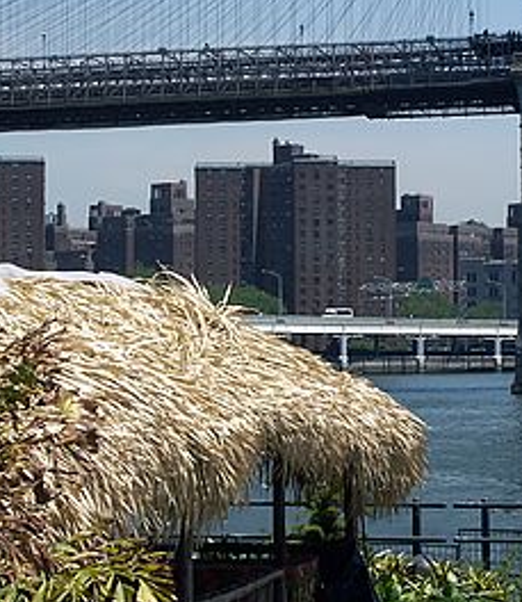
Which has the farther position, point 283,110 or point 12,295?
point 283,110

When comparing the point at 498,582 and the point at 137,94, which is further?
the point at 137,94

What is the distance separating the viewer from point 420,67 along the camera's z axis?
7303 centimetres

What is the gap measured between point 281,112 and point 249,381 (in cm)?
5904

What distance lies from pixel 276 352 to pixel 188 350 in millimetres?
1483

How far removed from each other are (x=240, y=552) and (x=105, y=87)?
178ft

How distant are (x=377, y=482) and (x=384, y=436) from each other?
384 mm

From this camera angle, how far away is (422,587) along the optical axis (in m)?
16.9

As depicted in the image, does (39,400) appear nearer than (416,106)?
Yes

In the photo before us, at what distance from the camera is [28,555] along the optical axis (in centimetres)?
861

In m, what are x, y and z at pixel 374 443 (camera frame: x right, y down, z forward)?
(0.67, 0.84, 15.07)

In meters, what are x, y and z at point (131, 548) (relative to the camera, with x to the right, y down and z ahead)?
(-0.50, 0.95, 9.88)

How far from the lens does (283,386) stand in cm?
1361

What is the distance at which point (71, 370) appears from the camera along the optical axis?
10.5m

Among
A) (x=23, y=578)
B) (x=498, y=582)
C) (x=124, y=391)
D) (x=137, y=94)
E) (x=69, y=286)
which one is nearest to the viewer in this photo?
(x=23, y=578)

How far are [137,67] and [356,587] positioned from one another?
54562 millimetres

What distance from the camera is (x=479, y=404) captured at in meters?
78.4

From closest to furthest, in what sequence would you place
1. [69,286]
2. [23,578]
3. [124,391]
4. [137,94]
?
[23,578] → [124,391] → [69,286] → [137,94]

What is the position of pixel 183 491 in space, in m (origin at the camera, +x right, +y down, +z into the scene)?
(-0.34, 0.83, 11.28)

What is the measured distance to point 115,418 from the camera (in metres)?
10.6

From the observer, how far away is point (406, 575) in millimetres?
17638

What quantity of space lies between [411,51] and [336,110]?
278 cm

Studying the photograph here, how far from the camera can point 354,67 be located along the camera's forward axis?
71.7 m
